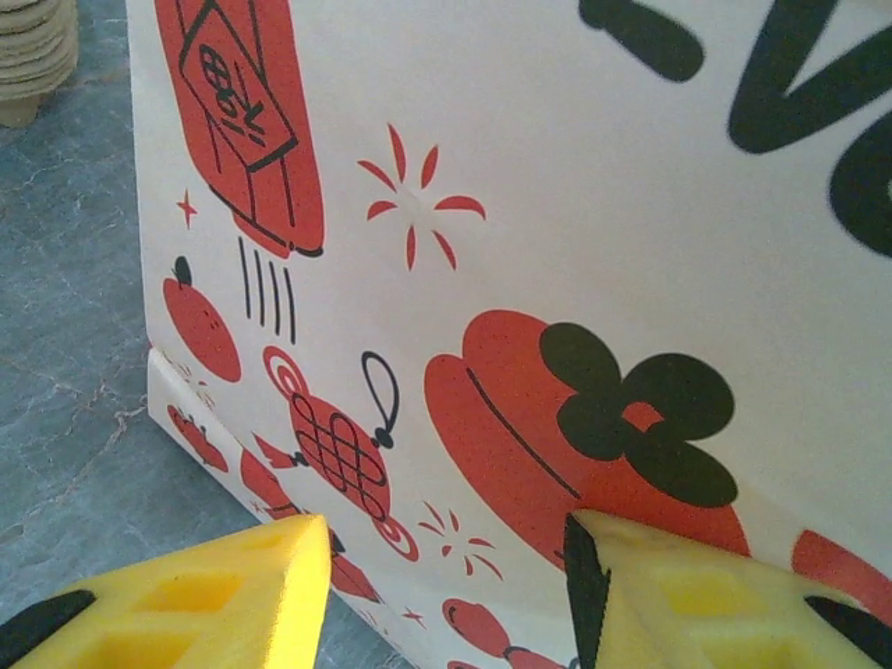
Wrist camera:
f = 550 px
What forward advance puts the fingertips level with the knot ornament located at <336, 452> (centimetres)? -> The knot ornament located at <336, 452> is 5.1 centimetres ahead.
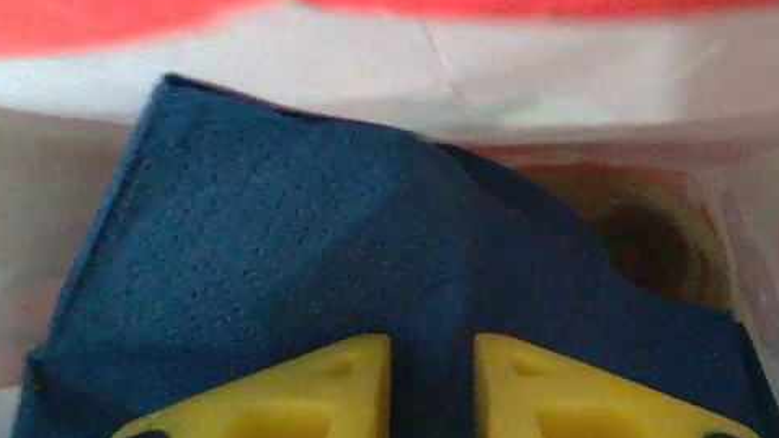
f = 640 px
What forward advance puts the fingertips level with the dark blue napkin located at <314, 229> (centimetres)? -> The dark blue napkin located at <314, 229> is 0.6 centimetres ahead.
